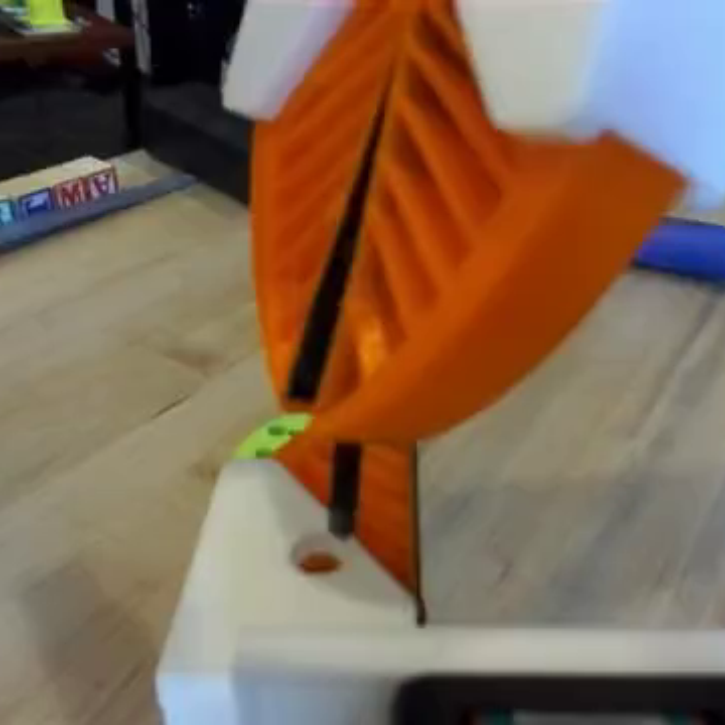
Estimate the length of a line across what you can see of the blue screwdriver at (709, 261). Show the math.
Real span: about 4.5 cm
Endpoints: (706, 281), (717, 225)
Apparent span = sqrt((717 - 706)^2 + (281 - 225)^2) = 57 px
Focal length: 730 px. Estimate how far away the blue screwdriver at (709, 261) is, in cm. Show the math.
Distance from the camera = focal length * real span / apparent span = 730 * 4.5 / 57 = 57.6 cm
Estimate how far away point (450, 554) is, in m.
0.361
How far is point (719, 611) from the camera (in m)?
0.352
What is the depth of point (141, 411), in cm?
41.8
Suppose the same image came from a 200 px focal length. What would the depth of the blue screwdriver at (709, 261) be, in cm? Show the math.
Distance from the camera = focal length * real span / apparent span = 200 * 4.5 / 57 = 15.8 cm
